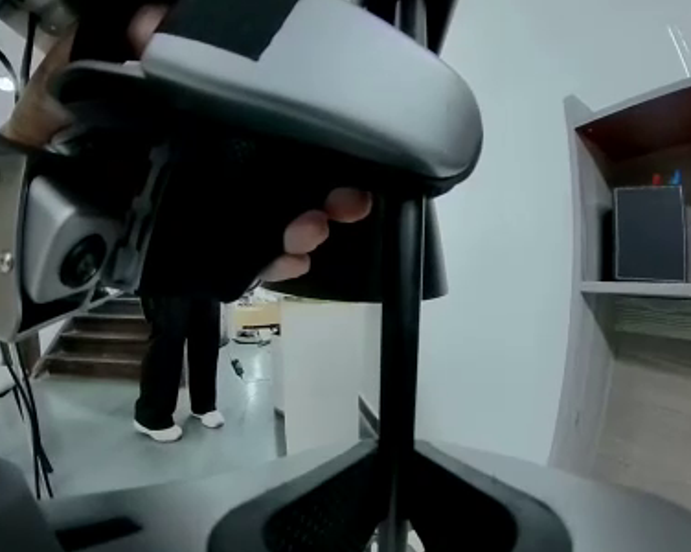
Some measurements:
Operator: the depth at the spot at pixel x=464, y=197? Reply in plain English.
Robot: In camera coordinates, the spot at pixel x=464, y=197 has a depth of 29.3 in.
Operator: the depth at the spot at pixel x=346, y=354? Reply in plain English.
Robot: In camera coordinates, the spot at pixel x=346, y=354 has a depth of 35.4 in.
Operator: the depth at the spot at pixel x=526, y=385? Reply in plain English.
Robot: In camera coordinates, the spot at pixel x=526, y=385 has a depth of 18.5 in.
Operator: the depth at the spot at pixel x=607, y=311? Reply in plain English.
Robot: In camera coordinates, the spot at pixel x=607, y=311 has a depth of 10.7 in.
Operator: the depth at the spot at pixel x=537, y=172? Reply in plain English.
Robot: In camera coordinates, the spot at pixel x=537, y=172 has a depth of 19.2 in.
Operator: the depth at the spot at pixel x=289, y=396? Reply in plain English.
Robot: In camera coordinates, the spot at pixel x=289, y=396 has a depth of 36.2 in.
